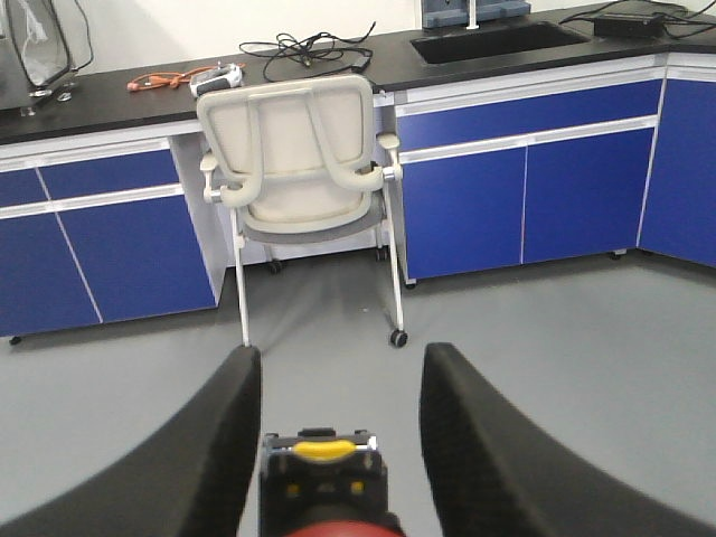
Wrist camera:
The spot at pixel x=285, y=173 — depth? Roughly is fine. Approx. 146 centimeters
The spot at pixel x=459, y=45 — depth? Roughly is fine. Approx. 193 centimeters
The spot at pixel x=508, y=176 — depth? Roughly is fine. Approx. 173 centimeters
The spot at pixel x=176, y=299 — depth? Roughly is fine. Approx. 188 centimeters
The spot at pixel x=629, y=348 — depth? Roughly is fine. Approx. 160 centimeters
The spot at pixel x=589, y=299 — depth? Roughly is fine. Approx. 181 centimeters
